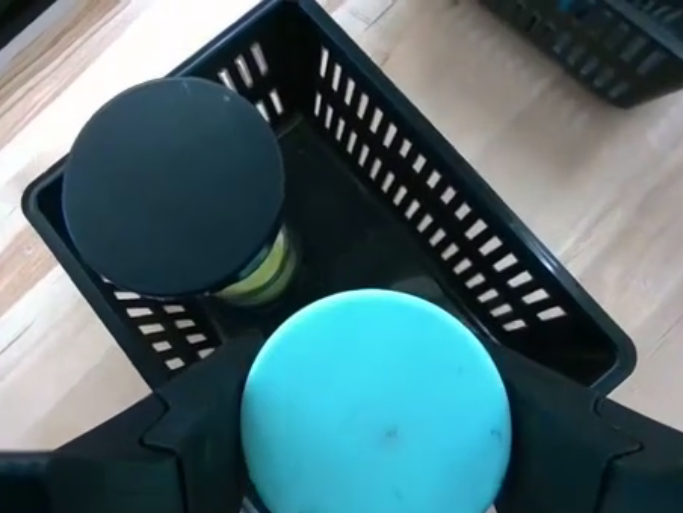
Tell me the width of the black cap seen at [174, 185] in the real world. 4.5 centimeters
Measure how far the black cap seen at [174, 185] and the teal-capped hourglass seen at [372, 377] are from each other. 5.3 centimeters
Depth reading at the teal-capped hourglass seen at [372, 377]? 7.7 centimeters
